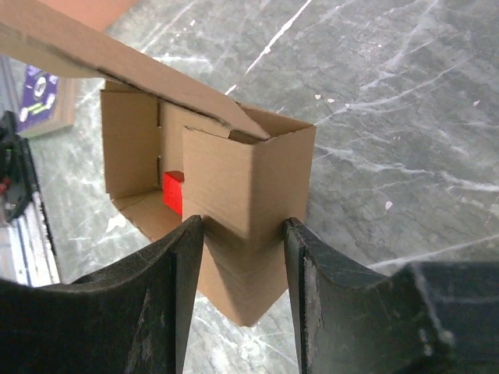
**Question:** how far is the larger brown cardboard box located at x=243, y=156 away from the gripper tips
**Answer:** 4.1 cm.

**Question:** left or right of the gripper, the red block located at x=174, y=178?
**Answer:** Left.

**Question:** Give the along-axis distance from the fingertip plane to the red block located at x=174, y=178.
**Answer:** 8.3 cm.

